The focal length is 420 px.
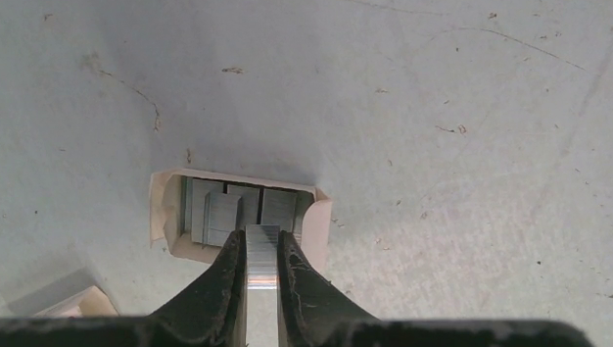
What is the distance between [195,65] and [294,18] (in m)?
0.040

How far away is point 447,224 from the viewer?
0.162 m

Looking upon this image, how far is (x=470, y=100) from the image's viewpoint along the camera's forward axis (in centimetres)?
15.1

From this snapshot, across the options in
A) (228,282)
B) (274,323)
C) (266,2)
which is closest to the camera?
(228,282)

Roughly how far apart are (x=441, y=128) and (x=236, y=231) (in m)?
0.080

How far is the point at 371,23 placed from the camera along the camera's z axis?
0.484 ft

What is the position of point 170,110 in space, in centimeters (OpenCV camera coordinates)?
(-5.3, -2.4, 16.0)

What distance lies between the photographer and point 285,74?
0.503 feet

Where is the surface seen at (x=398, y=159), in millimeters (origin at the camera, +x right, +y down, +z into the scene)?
(33, -5, 158)

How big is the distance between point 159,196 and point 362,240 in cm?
8.1

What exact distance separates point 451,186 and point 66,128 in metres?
0.153

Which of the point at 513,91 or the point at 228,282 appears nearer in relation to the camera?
the point at 228,282

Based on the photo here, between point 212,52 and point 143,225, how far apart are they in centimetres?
7.7

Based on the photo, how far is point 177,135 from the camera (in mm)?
162

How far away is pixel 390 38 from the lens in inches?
5.84

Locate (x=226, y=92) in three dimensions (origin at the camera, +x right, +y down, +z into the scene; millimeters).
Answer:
(-30, -30, 156)

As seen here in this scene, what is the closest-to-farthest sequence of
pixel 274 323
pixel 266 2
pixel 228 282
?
pixel 228 282, pixel 266 2, pixel 274 323

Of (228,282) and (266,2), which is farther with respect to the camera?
(266,2)

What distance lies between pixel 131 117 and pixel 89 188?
0.123 ft

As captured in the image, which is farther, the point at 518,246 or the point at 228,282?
the point at 518,246

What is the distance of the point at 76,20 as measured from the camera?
0.506 ft

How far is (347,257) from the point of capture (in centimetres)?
16.8

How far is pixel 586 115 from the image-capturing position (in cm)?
15.0
